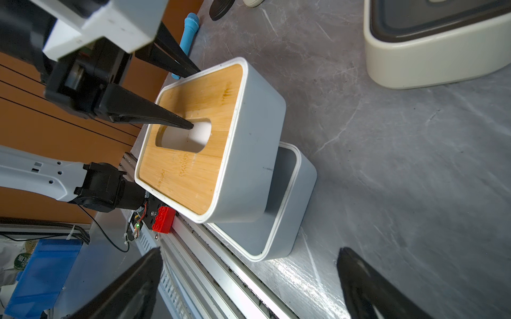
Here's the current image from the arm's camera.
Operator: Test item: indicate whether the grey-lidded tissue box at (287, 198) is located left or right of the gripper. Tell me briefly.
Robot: Hmm, right.
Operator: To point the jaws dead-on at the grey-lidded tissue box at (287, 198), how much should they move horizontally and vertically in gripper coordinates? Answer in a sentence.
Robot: The gripper should go 1.5 in to the right and 1.4 in down.
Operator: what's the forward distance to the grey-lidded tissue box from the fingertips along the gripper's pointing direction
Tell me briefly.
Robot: 3.5 in more.
